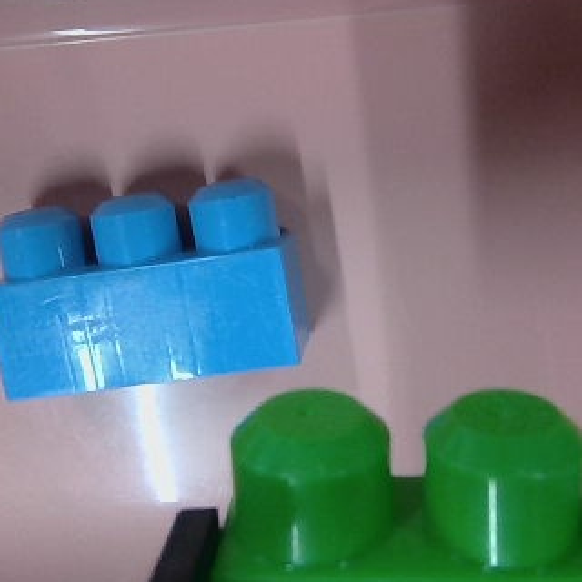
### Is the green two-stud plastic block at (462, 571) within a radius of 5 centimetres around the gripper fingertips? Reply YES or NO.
YES

